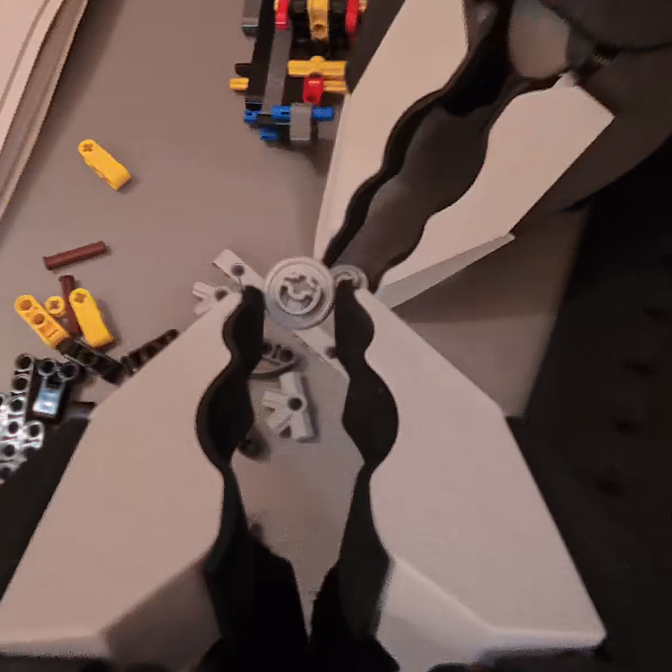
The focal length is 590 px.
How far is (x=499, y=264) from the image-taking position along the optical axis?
9.21 inches

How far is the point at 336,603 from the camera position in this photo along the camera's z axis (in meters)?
0.191

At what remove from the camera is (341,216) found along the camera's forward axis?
0.666 feet

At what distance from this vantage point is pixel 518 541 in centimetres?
7.5

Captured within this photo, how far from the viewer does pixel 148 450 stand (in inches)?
3.42

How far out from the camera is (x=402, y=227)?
23.8 cm

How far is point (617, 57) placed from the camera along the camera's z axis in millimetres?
159

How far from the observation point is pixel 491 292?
230 mm
